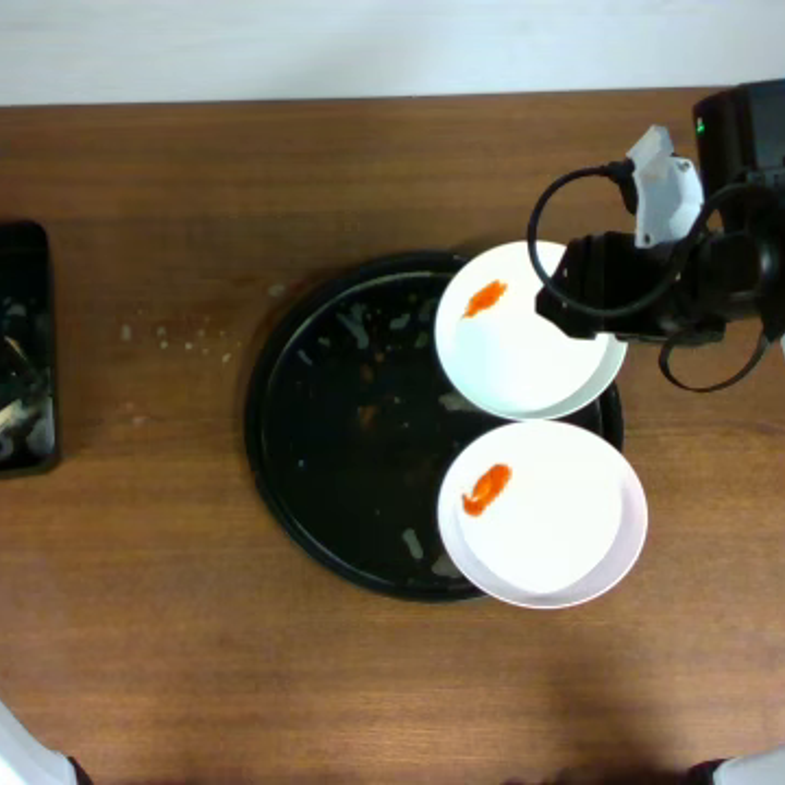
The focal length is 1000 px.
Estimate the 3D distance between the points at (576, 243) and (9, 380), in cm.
50.8
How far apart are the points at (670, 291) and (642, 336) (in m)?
0.046
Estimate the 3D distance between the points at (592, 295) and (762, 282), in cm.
16.4
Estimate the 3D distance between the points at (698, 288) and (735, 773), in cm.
31.9
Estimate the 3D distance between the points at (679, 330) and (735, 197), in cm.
11.4
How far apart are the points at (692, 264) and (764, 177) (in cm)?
7.3
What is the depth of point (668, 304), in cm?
61.5
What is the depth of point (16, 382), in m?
0.874
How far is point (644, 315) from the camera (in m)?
0.638
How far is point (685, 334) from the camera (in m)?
0.655
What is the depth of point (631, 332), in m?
0.634
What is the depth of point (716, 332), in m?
0.667
